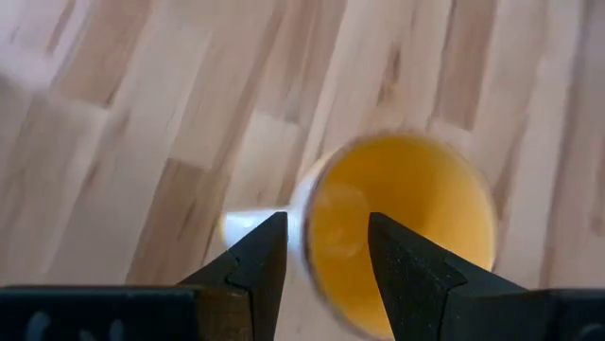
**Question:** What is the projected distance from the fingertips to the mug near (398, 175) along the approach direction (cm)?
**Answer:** 5 centimetres.

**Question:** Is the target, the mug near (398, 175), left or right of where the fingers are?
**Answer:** Right.

